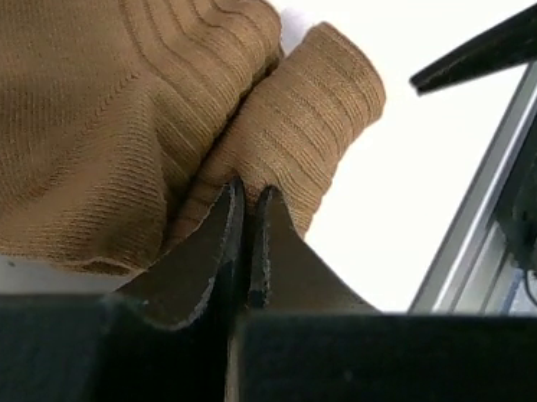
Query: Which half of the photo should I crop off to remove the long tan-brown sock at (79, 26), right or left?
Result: left
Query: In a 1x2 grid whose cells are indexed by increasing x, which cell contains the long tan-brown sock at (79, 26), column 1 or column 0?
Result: column 0
